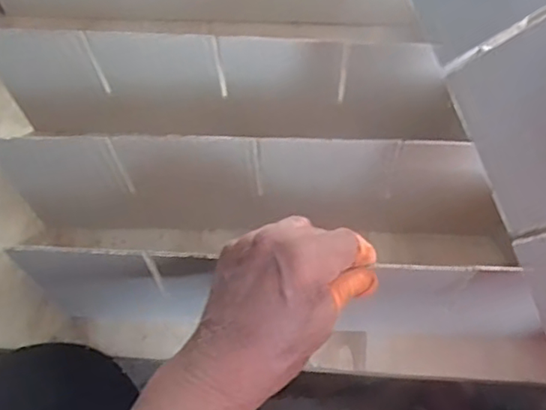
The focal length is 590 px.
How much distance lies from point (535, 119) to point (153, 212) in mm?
309

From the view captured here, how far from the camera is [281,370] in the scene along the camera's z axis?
0.968 ft

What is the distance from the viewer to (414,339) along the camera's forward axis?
0.464 meters

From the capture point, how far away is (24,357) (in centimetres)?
44.4

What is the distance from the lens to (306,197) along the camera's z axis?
467mm

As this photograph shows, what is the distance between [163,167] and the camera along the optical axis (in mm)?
434

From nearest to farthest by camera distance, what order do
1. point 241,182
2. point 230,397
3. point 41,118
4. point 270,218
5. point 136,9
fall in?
point 230,397 → point 241,182 → point 270,218 → point 41,118 → point 136,9

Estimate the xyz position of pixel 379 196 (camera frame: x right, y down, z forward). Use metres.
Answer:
(0.082, -0.007, 0.456)

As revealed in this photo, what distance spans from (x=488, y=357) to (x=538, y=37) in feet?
0.865

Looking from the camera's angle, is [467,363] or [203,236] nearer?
[467,363]

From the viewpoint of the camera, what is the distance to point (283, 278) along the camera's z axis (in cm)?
29.0

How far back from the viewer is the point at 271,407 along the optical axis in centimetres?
75.2

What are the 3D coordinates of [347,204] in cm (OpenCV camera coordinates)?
(6.0, 0.0, 47.1)

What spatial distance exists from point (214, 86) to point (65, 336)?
233 millimetres

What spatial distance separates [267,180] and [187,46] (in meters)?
0.120

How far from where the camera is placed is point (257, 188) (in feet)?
1.491

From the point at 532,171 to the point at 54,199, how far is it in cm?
34.8

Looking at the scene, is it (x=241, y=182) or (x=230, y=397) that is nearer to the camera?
(x=230, y=397)

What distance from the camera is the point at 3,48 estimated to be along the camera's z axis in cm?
45.9

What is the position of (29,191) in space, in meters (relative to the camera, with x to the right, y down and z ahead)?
(-0.185, -0.010, 0.457)

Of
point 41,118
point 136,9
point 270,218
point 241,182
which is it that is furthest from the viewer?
point 136,9

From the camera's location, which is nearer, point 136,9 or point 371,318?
point 371,318

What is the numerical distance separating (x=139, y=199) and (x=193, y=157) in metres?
0.079
